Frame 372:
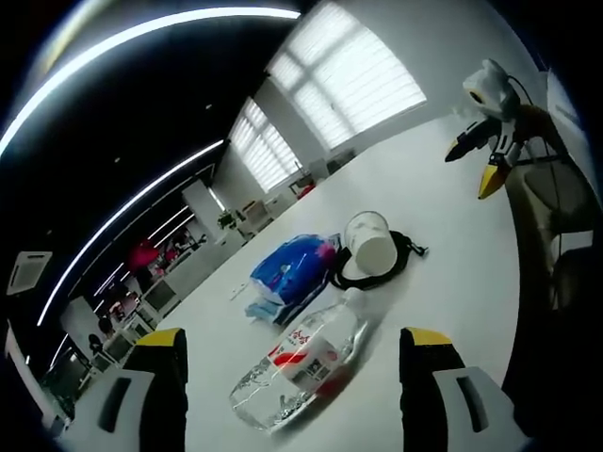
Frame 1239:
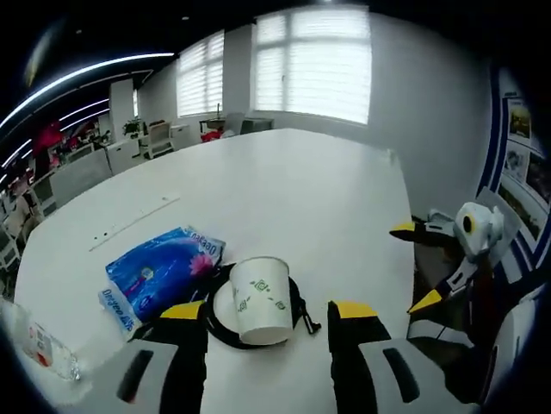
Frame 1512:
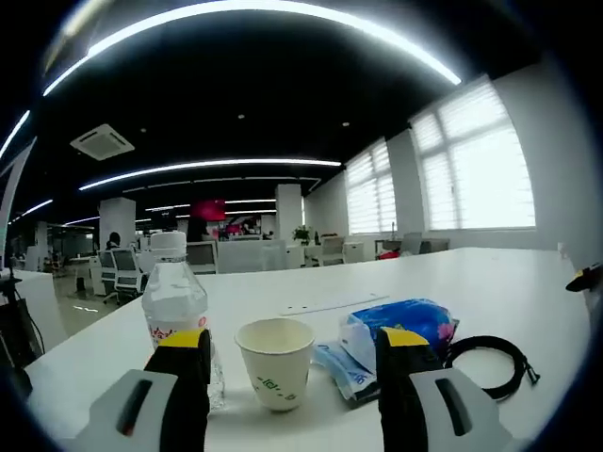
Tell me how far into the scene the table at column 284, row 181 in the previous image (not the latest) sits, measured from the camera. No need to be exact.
Approx. 57 cm.

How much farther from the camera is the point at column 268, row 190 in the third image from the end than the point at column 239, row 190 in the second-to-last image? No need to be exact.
393 cm.

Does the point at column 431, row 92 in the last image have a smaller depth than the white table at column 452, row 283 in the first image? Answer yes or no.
No.

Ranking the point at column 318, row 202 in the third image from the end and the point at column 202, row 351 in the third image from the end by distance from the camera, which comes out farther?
The point at column 318, row 202 in the third image from the end.

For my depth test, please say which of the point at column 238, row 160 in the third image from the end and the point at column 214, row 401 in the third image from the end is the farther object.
The point at column 238, row 160 in the third image from the end.

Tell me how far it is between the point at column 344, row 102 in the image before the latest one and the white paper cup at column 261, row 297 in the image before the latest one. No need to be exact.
Approx. 222 cm.

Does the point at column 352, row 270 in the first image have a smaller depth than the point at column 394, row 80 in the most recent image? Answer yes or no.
Yes.

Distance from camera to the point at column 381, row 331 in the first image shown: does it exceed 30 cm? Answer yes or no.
No.

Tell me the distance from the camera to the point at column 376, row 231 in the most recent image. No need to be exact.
Approx. 356 cm.

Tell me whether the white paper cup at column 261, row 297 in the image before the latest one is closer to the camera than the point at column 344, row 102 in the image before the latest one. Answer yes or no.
Yes.

